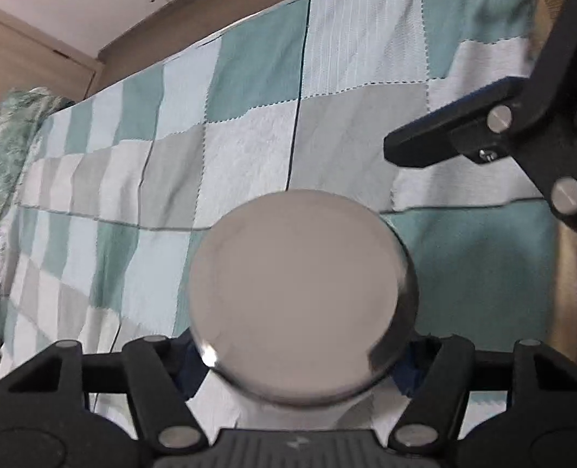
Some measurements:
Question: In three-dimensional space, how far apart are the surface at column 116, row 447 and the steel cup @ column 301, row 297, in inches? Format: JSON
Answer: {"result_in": 2.4}

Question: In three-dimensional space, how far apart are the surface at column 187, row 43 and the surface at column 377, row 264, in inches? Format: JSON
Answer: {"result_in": 64.6}

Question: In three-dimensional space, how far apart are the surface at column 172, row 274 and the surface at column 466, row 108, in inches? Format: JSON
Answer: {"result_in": 11.9}

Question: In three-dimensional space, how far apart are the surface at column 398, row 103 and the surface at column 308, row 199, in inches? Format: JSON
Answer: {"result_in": 6.1}

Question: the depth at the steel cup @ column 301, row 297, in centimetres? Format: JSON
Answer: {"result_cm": 10.3}

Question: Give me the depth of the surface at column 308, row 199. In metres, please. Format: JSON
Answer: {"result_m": 0.116}

